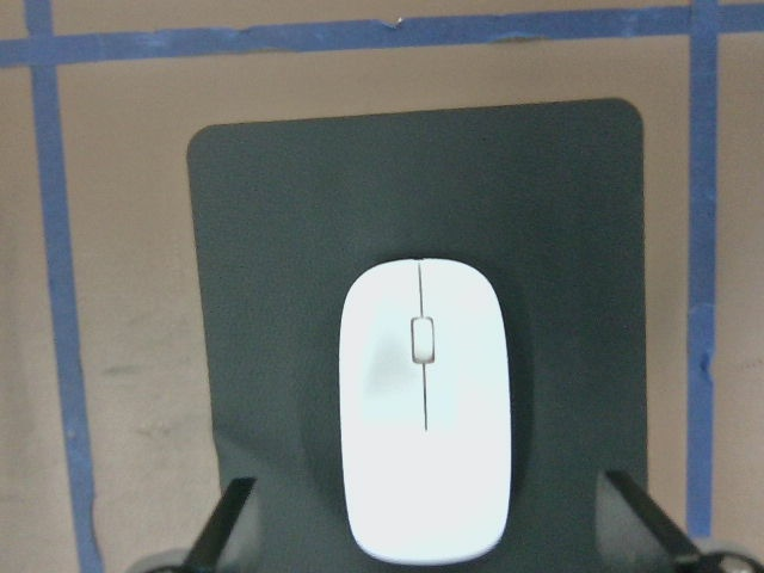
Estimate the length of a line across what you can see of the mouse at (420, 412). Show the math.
Physical size ~ 5.8 cm
Endpoints: (340, 414), (510, 410)
Size in pixels = sqrt((510 - 340)**2 + (414 - 410)**2) = 170 px
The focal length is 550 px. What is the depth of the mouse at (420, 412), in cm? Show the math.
Distance from the camera = focal length * physical size / size in pixels = 550 * 5.8 / 170 = 18.8 cm
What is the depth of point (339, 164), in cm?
20.2
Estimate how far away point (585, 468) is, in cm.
21.2
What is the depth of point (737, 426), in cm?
20.9
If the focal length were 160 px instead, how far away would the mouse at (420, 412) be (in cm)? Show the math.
Distance from the camera = focal length * physical size / size in pixels = 160 * 5.8 / 170 = 5.5 cm
